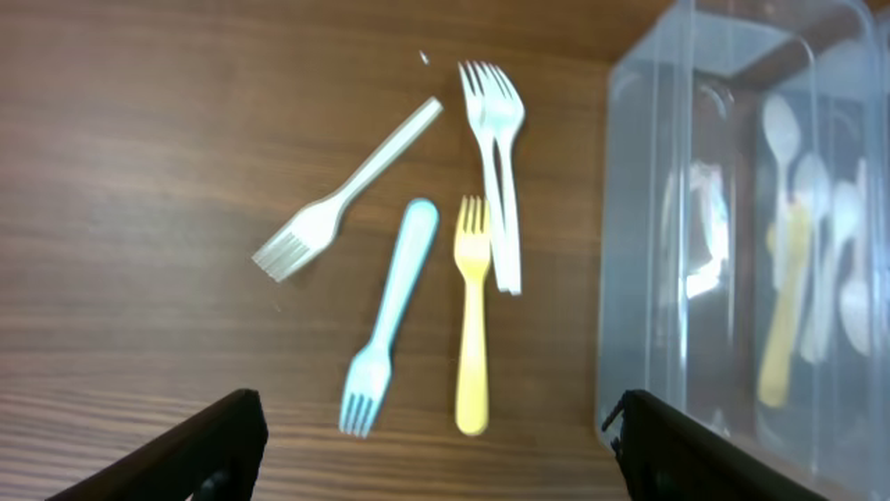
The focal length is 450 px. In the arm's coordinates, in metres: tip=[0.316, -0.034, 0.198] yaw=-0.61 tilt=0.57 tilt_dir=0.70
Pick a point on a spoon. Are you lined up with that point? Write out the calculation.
Spoon: pixel (780, 123)
Going straight down, the gripper lands at: (392, 331)
Gap right in the picture ~ 0.322 m
Gap up in the picture ~ 0.170 m
Picture right, in the arm's axes = (cos(yaw), sin(yaw)) = (cos(-0.61), sin(-0.61)) = (0.820, -0.573)
Picture up, in the arm's axes = (-sin(yaw), cos(yaw)) = (0.573, 0.820)
Move = gap right * picture right + gap up * picture up = 0.322 * (0.820, -0.573) + 0.170 * (0.573, 0.820) = (0.361, -0.045) m
New position = tip + move = (0.316, -0.034) + (0.361, -0.045) = (0.677, -0.079) m
Length of the move = sqrt(0.361**2 + (-0.045)**2) = 0.364 m
Lined up (within 0.02 m)? 0.364 >= 0.02, so no
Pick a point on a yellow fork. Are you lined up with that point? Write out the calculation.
Yellow fork: pixel (474, 237)
Going straight down, the gripper lands at: (392, 331)
Gap right in the picture ~ 0.056 m
Gap up in the picture ~ 0.065 m
Picture right, in the arm's axes = (cos(yaw), sin(yaw)) = (cos(-0.61), sin(-0.61)) = (0.820, -0.573)
Picture up, in the arm's axes = (-sin(yaw), cos(yaw)) = (0.573, 0.820)
Move = gap right * picture right + gap up * picture up = 0.056 * (0.820, -0.573) + 0.065 * (0.573, 0.820) = (0.083, 0.021) m
New position = tip + move = (0.316, -0.034) + (0.083, 0.021) = (0.399, -0.013) m
Length of the move = sqrt(0.083**2 + 0.021**2) = 0.086 m
Lined up (within 0.02 m)? 0.086 >= 0.02, so no
